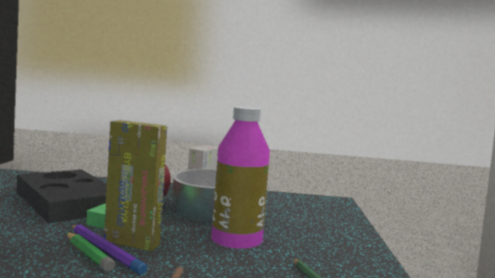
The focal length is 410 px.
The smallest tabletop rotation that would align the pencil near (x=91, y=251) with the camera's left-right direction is 46°.
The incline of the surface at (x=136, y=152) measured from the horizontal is 90°.
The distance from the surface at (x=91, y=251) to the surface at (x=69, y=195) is 5.1 inches.
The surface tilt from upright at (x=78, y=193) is 90°.
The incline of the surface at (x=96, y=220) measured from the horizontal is 90°.
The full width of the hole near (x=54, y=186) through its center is 1.3 inches.
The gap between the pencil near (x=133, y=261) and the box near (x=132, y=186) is 0.2 inches.
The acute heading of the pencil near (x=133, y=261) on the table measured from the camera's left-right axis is 43°.
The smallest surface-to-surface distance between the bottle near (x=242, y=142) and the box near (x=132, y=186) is 2.2 inches.
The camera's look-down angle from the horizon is 8°.
